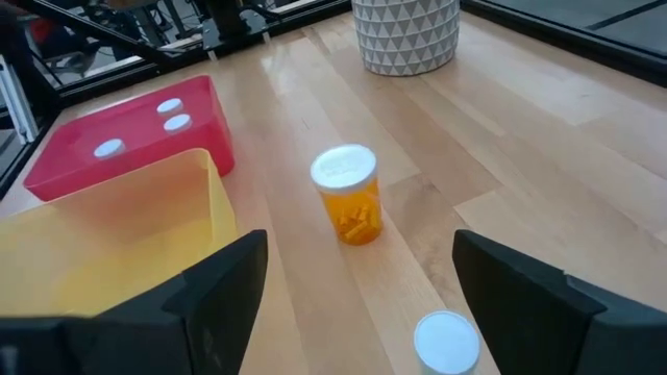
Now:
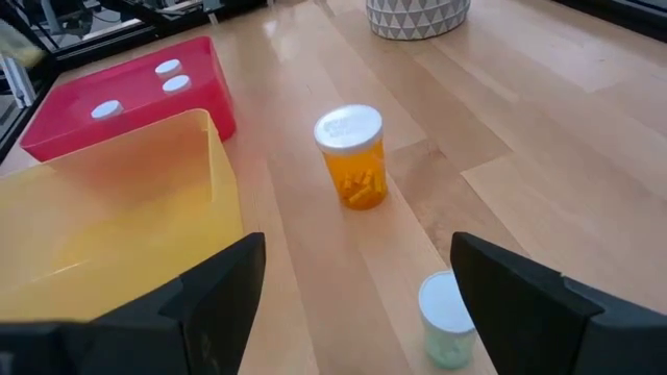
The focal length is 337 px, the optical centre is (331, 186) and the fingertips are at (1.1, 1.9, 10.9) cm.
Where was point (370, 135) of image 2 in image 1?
[365, 175]
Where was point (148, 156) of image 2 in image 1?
[149, 195]
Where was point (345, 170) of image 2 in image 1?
[341, 207]
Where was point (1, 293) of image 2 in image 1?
out of view
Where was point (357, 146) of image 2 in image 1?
[353, 185]
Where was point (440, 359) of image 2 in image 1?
out of view
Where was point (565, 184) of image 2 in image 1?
[554, 217]
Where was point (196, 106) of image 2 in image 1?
[196, 146]
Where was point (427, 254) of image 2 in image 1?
[423, 291]
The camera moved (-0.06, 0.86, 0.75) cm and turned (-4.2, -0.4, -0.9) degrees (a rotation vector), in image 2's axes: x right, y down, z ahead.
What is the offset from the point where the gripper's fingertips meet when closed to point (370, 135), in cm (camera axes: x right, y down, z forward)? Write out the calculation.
Match in image 1: (365, 175)
Lens distortion: small
Without the rotation = (365, 175) rotated by (4.2, 0.4, 0.9) degrees = (368, 151)
Shift in y = 151 - 135 = 16 px
Pixels from centre = 151 - 186 = -35 px
Depth = (focal length · move down - pixels from centre · move ahead) / shift = (337 · 0.86 - (-35) · 0.75) / 16 = (289.82 - (-26.25)) / 16 = 316.07 / 16 = 19.8 cm
Right of the camera = (x - centre x) · depth / focal length = (370 - 331) · 19.8 / 337 = 2.3 cm
Down from the camera = (y - centre y) · depth / focal length = (135 - 186) · 19.8 / 337 = -3.0 cm
Offset = (right, down, depth) - fingertips = (2.3, -3.0, 19.8) - (1.1, 1.9, 10.9) = (1.2, -4.9, 8.9) cm
If I closed now, would that point be between the fingertips? no
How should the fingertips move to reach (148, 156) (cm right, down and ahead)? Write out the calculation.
Match in image 1: (149, 195)
Lens distortion: small
Without the rotation = (149, 195) rotated by (4.2, 0.4, 0.9) degrees = (152, 167)
Shift in y = 167 - 156 = 11 px
Pixels from centre = 167 - 186 = -19 px
Depth = (focal length · move down - pixels from centre · move ahead) / shift = (337 · 0.86 - (-19) · 0.75) / 11 = (289.82 - (-14.25)) / 11 = 304.07 / 11 = 27.6 cm
Right of the camera = (x - centre x) · depth / focal length = (148 - 331) · 27.6 / 337 = -15.0 cm
Down from the camera = (y - centre y) · depth / focal length = (156 - 186) · 27.6 / 337 = -2.5 cm
Offset = (right, down, depth) - fingertips = (-15.0, -2.5, 27.6) - (1.1, 1.9, 10.9) = (-16.1, -4.4, 16.7) cm
If I closed now, would that point be between the fingertips? no
